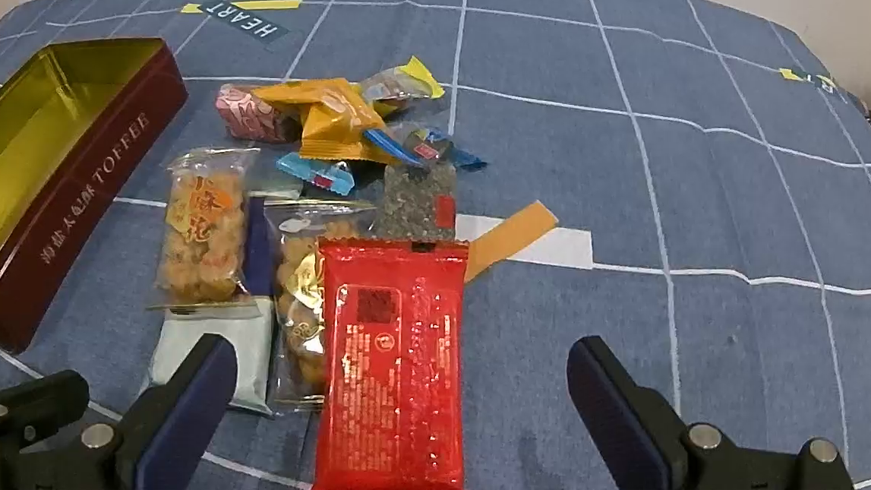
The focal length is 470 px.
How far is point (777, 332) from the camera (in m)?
0.183
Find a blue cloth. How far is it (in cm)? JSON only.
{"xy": [726, 187], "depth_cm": 24.7}
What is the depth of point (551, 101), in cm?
30.0
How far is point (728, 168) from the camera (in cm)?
25.6
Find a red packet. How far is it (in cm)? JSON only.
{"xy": [392, 297], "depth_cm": 18.0}
